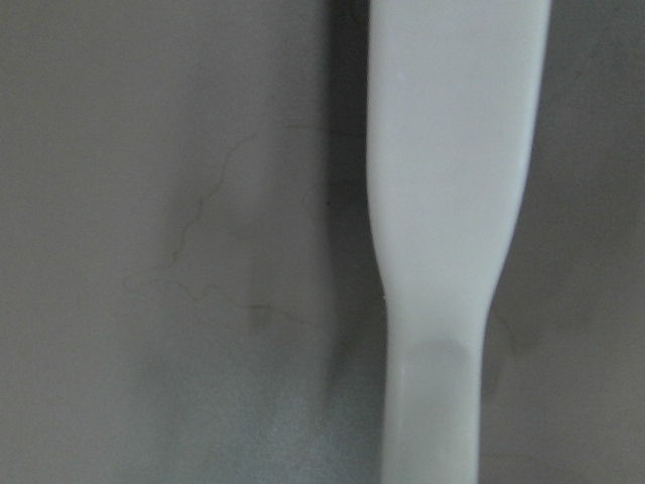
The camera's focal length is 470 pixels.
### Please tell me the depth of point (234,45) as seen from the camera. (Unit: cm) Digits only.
15.7

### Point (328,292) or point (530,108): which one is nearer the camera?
point (530,108)

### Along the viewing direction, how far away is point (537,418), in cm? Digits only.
18.4

